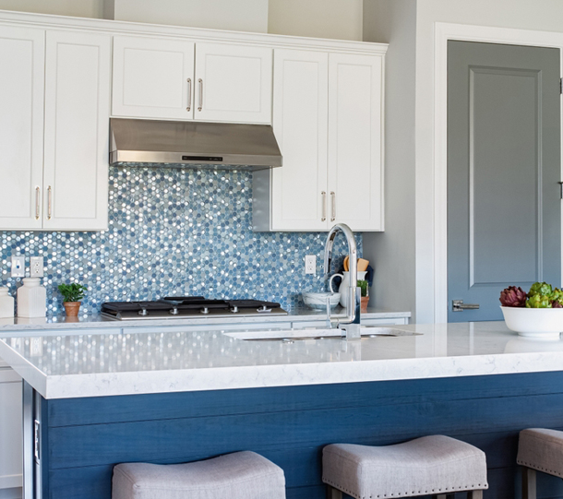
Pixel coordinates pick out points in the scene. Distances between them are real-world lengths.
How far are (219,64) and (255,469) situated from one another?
9.11 ft

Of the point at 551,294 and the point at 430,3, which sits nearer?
the point at 551,294

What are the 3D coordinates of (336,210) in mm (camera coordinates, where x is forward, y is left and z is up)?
(4512, -322, 227)

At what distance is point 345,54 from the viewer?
14.9 feet

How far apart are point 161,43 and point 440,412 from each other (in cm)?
260

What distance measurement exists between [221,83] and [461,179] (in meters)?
1.47

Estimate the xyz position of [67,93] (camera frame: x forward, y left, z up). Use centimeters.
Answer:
(400, 112, 82)

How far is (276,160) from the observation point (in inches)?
164

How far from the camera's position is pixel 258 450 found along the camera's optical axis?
7.53ft

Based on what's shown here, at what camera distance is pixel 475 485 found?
2.20 metres

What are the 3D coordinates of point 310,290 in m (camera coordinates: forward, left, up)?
(4.78, -0.18, -0.25)

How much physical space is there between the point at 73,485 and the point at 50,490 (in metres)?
0.06

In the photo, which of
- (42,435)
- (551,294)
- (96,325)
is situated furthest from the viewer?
(96,325)

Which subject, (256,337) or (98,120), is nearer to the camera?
(256,337)

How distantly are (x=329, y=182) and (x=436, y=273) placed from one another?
31.9 inches

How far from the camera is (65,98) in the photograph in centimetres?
400

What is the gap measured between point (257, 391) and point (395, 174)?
2.51 meters

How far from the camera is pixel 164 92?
417 cm

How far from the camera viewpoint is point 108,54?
4.06 m

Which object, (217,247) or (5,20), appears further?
(217,247)

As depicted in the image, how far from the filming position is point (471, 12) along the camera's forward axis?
4444 mm

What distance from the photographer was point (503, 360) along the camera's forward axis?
2308 millimetres

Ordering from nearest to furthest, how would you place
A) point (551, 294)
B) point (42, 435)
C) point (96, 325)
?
point (42, 435) → point (551, 294) → point (96, 325)
